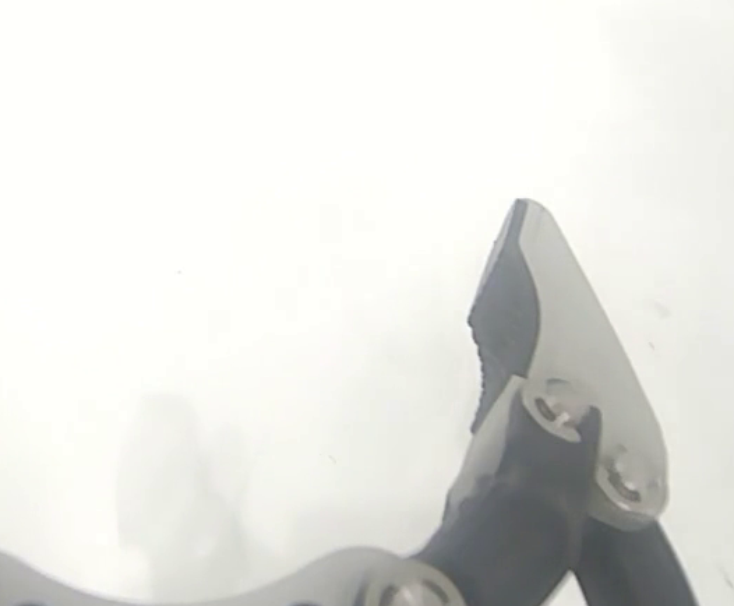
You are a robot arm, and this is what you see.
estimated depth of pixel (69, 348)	249 millimetres
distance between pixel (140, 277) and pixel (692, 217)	224 millimetres
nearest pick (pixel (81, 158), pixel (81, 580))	pixel (81, 580)
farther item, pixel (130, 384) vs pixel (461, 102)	pixel (461, 102)
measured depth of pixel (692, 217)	303 millimetres
